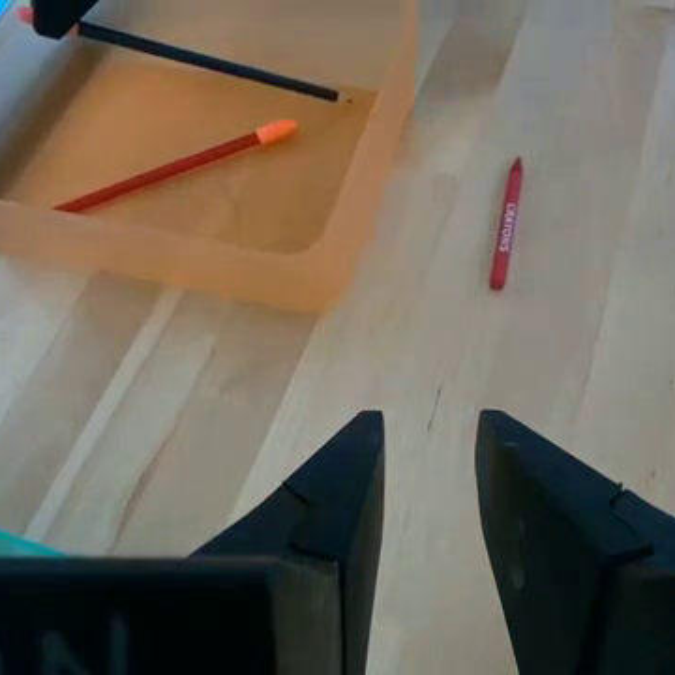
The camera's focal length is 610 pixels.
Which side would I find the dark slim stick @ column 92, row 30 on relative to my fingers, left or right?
left
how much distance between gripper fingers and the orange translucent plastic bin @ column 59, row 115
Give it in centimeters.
approximately 42.4 cm
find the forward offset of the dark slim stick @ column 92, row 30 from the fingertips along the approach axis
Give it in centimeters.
approximately 36.3 cm
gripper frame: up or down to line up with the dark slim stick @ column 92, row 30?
up
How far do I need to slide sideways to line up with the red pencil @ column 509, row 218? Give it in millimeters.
right: 63 mm
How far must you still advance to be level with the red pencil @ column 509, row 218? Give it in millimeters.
approximately 244 mm
